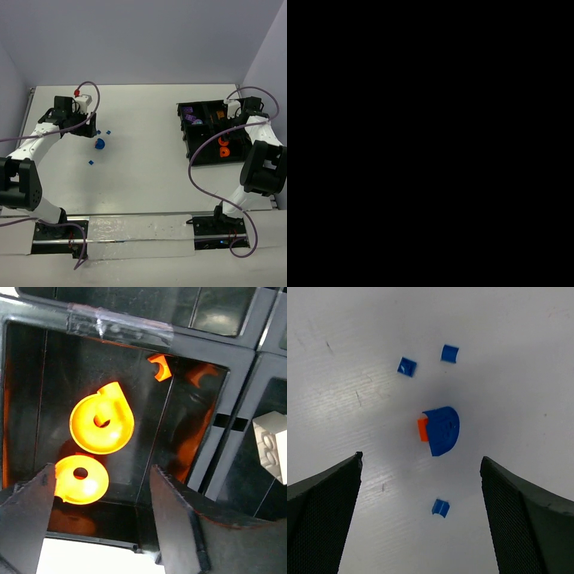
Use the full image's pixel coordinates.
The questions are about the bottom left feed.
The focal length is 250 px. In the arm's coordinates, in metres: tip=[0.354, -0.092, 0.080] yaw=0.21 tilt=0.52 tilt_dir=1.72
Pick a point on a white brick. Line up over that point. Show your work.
White brick: at (280, 444)
Going straight down, the gripper lands at: (102, 441)
Gap right in the picture ≈ 0.130 m
Gap up in the picture ≈ 0.001 m
Picture right, in the arm's axes = (cos(yaw), sin(yaw)) = (cos(0.21), sin(0.21)) = (0.978, 0.208)
Picture up, in the arm's axes = (-sin(yaw), cos(yaw)) = (-0.208, 0.978)
Move = gap right × picture right + gap up × picture up = 0.130 × (0.978, 0.208) + 0.001 × (-0.208, 0.978) = (0.127, 0.028) m
New position = tip + move = (0.354, -0.092) + (0.127, 0.028) = (0.481, -0.064) m
Distance to move = √(0.127² + 0.028²) = 0.130 m
Lined up before moving (within 0.02 m)? 0.130 ≥ 0.02, so no
